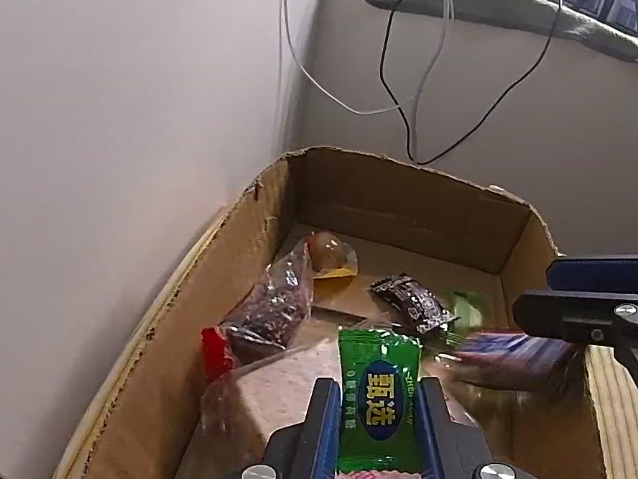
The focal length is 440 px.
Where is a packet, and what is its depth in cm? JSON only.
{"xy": [379, 359], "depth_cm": 12.8}
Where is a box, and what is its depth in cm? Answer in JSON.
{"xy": [443, 230], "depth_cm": 30.2}
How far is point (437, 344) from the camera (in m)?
0.25
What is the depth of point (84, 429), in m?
0.17
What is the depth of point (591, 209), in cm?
68.8
